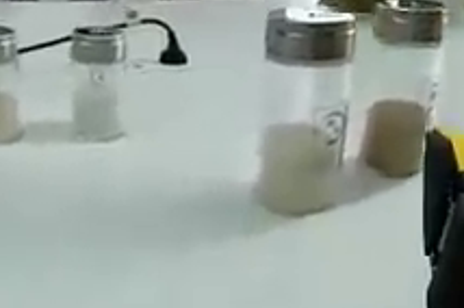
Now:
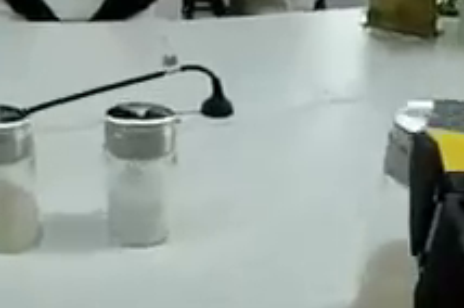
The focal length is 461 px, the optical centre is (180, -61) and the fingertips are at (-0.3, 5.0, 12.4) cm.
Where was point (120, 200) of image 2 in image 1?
[84, 101]
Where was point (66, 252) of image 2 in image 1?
[42, 145]
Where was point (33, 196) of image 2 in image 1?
[17, 105]
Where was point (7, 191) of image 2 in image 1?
out of view
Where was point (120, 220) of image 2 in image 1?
[84, 118]
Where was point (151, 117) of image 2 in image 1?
[108, 34]
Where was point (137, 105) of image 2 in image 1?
[97, 26]
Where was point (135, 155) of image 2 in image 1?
[96, 60]
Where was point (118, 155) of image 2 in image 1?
[82, 61]
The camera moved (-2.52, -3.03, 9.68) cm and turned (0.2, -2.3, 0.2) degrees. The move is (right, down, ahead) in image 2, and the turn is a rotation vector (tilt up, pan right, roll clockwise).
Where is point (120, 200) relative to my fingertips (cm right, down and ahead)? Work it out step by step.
In image 1: (84, 101)
Lens distortion: too large to triangulate
Depth by eye ≈ 24.5 cm
Right of the camera ≈ -3.6 cm
Down from the camera ≈ 15.8 cm
Offset = (right, down, depth) - fingertips = (-3.6, 15.8, 24.5) - (-0.3, 5.0, 12.4) = (-3.3, 10.8, 12.1) cm
Is that point where the fingertips would close? no
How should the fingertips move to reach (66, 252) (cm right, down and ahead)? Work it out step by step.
In image 1: (42, 145)
Lens distortion: too large to triangulate
Depth by eye ≈ 23.0 cm
Right of the camera ≈ -7.0 cm
Down from the camera ≈ 19.3 cm
Offset = (right, down, depth) - fingertips = (-7.0, 19.3, 23.0) - (-0.3, 5.0, 12.4) = (-6.7, 14.3, 10.6) cm
Is that point where the fingertips would close? no
